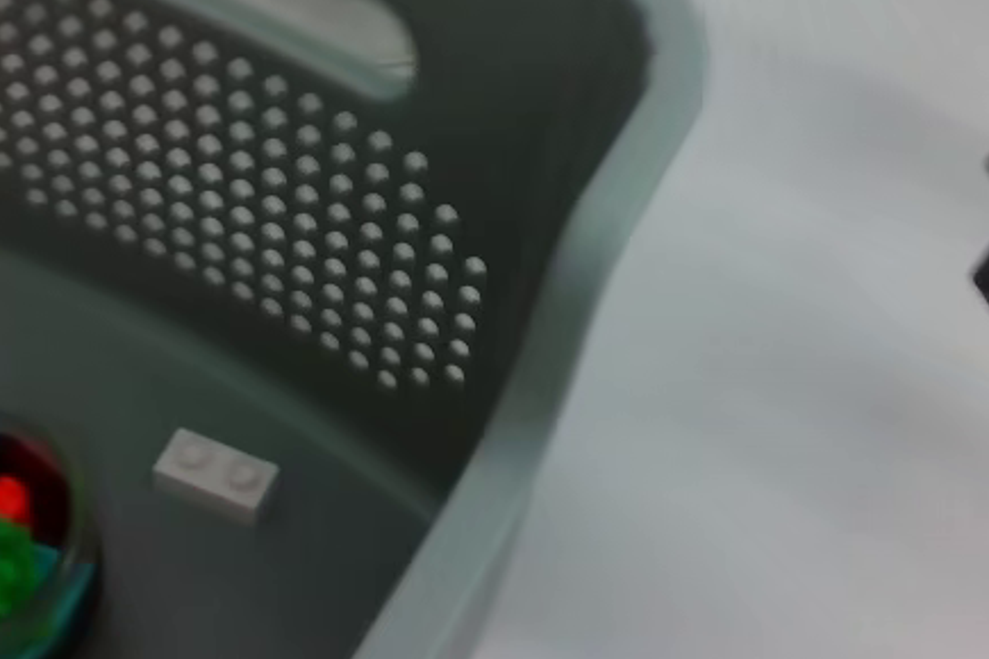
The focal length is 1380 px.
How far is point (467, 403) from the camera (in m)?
0.358
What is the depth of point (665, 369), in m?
0.427
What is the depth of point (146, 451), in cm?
39.3
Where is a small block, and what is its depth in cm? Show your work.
Location: (196, 469)
Edges: (162, 454), (267, 497)
Apparent size = √((267 - 162)² + (497 - 454)²) = 113 px
Real size ≈ 3.2 cm
Distance from the camera = focal length × real size / apparent size = 1380 × 3.2 / 113 = 39.1 cm
